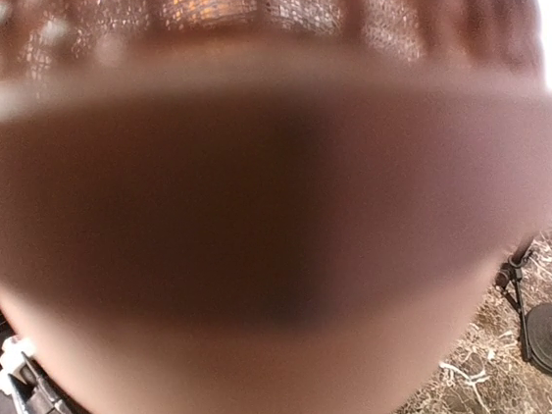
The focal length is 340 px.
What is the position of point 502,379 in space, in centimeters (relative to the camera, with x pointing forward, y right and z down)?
(30.5, 27.5, 20.5)

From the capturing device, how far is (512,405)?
10.92 inches

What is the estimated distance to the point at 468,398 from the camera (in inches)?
11.70

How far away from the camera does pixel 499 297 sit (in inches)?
15.33

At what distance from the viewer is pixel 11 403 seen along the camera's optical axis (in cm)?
29.7

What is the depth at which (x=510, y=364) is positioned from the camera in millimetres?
316

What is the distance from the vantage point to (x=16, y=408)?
294mm

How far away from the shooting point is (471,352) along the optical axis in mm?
339

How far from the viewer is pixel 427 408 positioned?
0.299 m

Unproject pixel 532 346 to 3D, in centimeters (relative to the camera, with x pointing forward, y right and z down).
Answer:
(31.0, 32.3, 17.3)

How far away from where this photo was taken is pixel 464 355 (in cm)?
33.8
